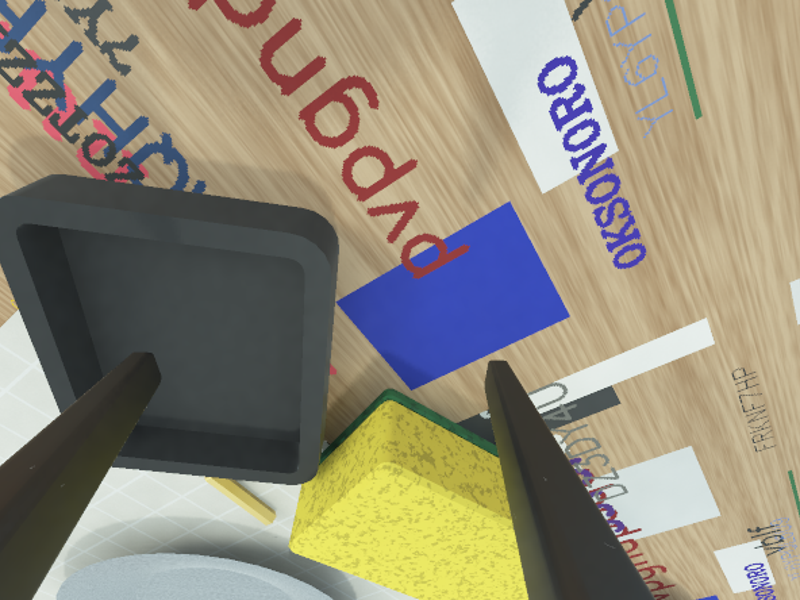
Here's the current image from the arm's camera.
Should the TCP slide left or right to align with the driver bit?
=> left
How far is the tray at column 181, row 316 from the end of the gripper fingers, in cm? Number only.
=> 8.2
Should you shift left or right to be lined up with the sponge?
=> right
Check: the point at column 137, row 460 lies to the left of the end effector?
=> Yes.
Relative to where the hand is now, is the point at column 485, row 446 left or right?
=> right
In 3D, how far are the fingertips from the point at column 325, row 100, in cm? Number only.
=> 7.6
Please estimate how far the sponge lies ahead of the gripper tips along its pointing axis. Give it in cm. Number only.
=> 1.4
